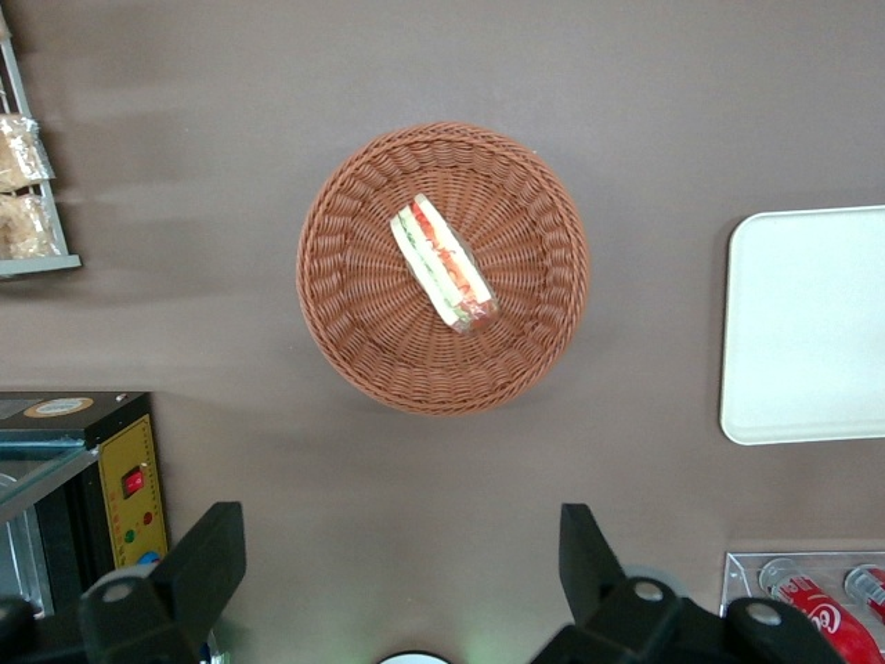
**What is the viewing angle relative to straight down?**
12°

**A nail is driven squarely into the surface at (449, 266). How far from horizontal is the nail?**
53°

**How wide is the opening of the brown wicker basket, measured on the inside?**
27.6 centimeters

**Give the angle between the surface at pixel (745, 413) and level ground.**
1°

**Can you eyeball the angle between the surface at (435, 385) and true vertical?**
39°

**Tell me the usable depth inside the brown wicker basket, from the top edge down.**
4.9 centimeters

